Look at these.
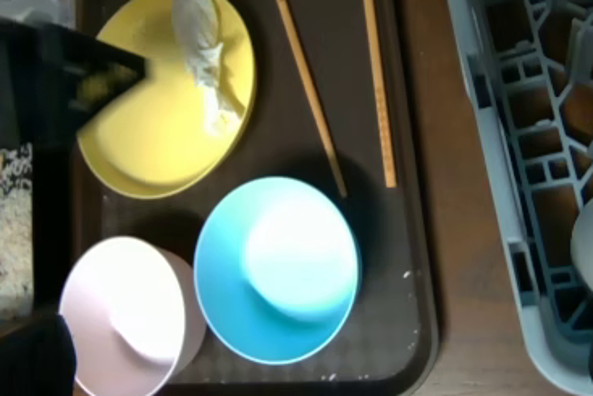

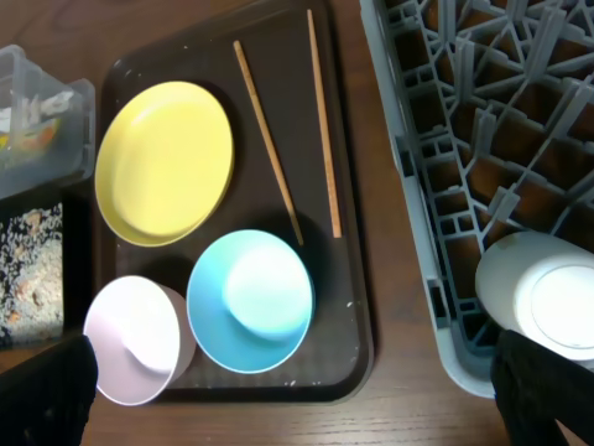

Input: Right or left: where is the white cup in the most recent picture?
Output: Left.
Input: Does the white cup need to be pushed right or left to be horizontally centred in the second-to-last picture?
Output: Right.
